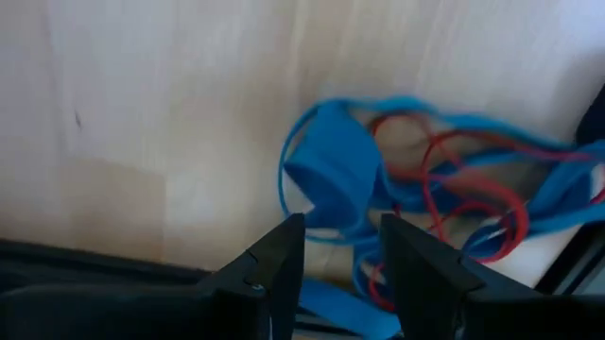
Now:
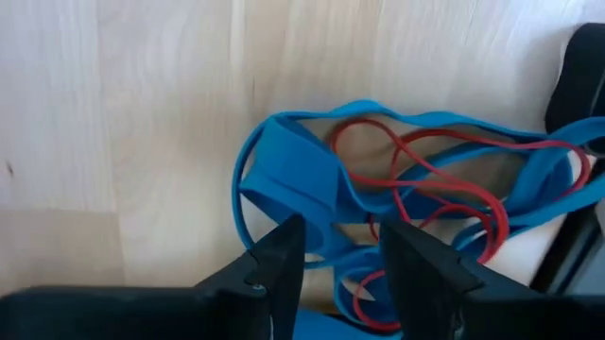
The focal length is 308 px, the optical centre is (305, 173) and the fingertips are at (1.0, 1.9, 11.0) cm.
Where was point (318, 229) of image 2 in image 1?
[355, 210]
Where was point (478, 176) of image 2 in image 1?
[505, 178]
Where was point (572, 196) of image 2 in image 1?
[590, 209]
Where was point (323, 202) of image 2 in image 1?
[363, 186]
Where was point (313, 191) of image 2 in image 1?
[356, 174]
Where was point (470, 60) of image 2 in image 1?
[515, 68]
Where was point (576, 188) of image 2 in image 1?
[595, 202]
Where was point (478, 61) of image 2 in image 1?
[523, 69]
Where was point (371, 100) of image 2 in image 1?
[414, 97]
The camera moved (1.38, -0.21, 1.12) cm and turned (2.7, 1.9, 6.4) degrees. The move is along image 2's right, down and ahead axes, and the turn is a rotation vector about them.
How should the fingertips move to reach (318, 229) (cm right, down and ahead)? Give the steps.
In image 1: (355, 210)
Lens distortion: small
With the camera's turn undone = (355, 210) rotated by (-2.7, -1.9, -6.4) degrees = (349, 219)
Parallax in x = 349 - 318 = 31 px
Pixels from centre = 349 - 305 = 44 px
Depth = (focal length * move right - pixels from centre * move ahead) / parallax = (308 * 1.38 - 44 * 1.12) / 31 = (425.04 - 49.28) / 31 = 375.76 / 31 = 12.1 cm
Right of the camera = (x - centre x) * depth / focal length = (318 - 305) * 12.1 / 308 = 0.5 cm
Down from the camera = (y - centre y) * depth / focal length = (229 - 173) * 12.1 / 308 = 2.2 cm
Offset = (right, down, depth) - fingertips = (0.5, 2.2, 12.1) - (1.0, 1.9, 11.0) = (-0.5, 0.3, 1.1) cm
Between the fingers? maybe
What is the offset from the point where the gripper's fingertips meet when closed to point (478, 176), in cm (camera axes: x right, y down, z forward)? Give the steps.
In image 1: (505, 178)
Lens distortion: small, but the shift is too small to rely on once the turn is undone
Depth by eye ≈ 15.2 cm
Right of the camera ≈ 8.7 cm
Down from the camera ≈ 0.2 cm
Offset = (right, down, depth) - fingertips = (8.7, 0.2, 15.2) - (1.0, 1.9, 11.0) = (7.7, -1.7, 4.2) cm
Between the fingers? no
